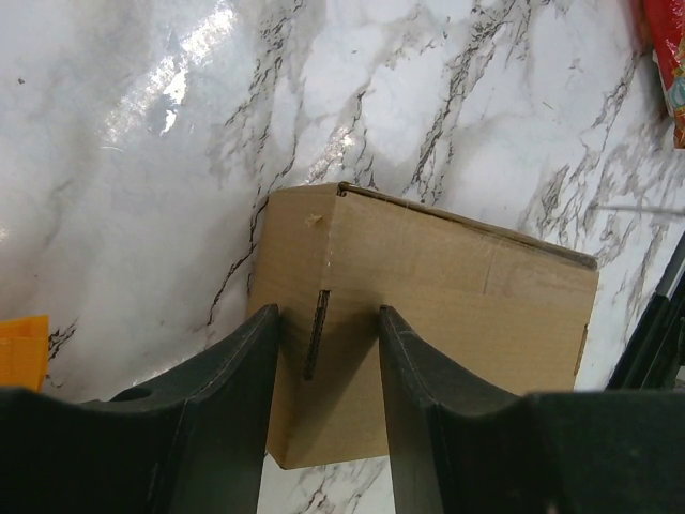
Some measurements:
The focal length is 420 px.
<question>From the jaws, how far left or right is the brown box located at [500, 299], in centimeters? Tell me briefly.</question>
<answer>Around 7.3 centimeters to the right.</answer>
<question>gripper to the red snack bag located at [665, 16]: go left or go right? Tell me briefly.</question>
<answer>Right for the red snack bag located at [665, 16].</answer>
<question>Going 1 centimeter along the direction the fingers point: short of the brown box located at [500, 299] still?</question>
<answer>Yes.</answer>
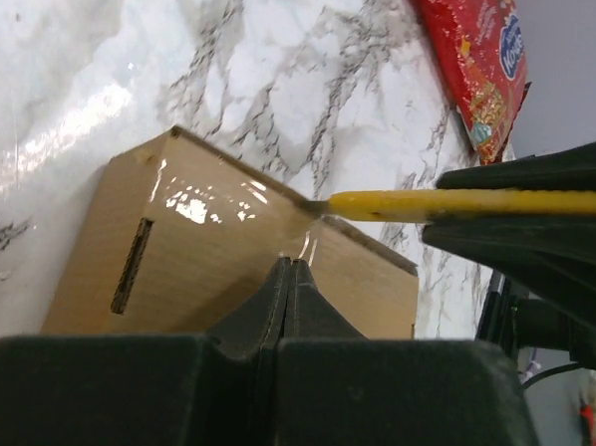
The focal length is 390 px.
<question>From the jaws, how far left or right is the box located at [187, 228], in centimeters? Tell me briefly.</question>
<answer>Around 3.5 centimeters to the left.</answer>
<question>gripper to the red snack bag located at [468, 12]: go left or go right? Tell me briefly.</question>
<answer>Right for the red snack bag located at [468, 12].</answer>
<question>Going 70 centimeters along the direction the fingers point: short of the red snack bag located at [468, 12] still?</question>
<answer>No.</answer>
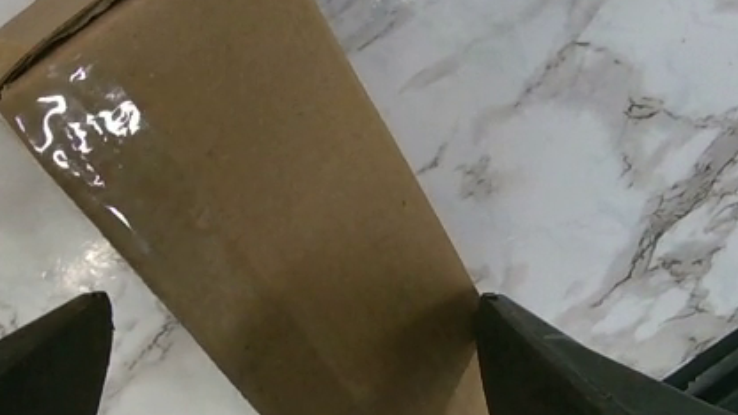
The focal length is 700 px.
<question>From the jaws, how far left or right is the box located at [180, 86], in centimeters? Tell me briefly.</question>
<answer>Around 1.6 centimeters to the left.</answer>
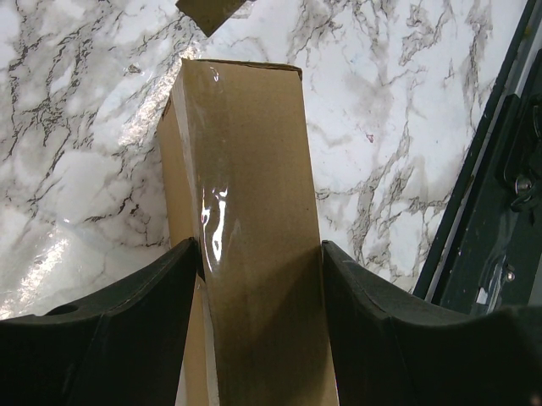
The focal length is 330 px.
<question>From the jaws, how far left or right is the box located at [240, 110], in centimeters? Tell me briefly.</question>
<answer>Around 0.6 centimeters to the left.</answer>
